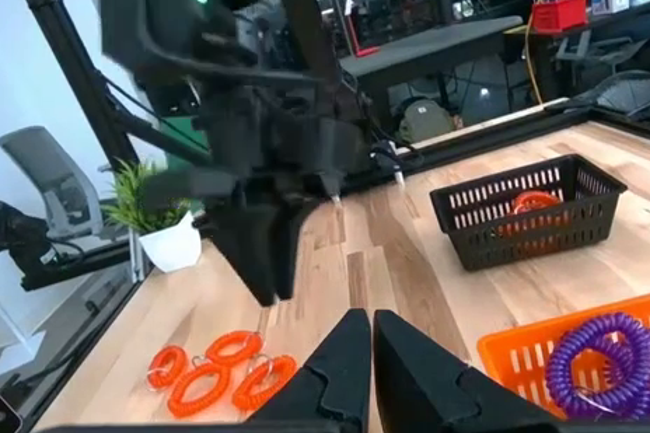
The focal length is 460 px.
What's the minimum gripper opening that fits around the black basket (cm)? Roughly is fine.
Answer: 15 centimeters
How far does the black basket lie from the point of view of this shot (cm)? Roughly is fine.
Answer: 41 centimeters
